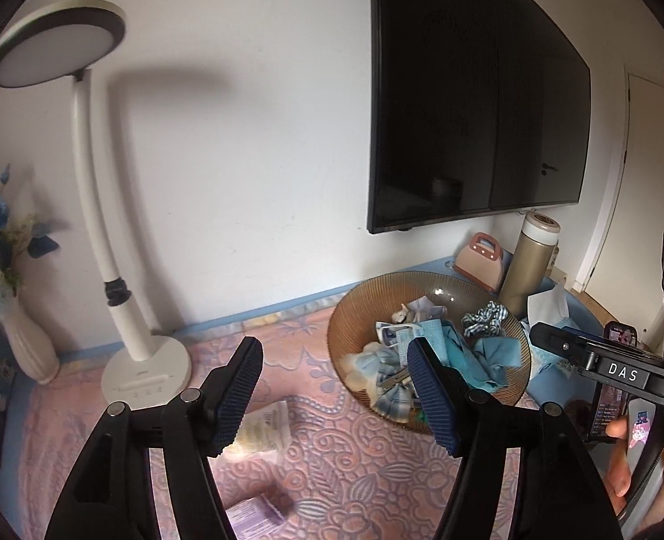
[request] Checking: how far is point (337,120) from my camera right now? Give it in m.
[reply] 0.368 metres
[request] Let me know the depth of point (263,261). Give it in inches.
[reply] 17.2 inches
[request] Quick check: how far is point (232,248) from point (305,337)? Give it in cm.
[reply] 17.6 centimetres
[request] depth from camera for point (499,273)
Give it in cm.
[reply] 48.3 centimetres
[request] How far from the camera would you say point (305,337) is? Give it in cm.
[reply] 40.2 centimetres
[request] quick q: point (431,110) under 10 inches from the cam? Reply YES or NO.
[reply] NO
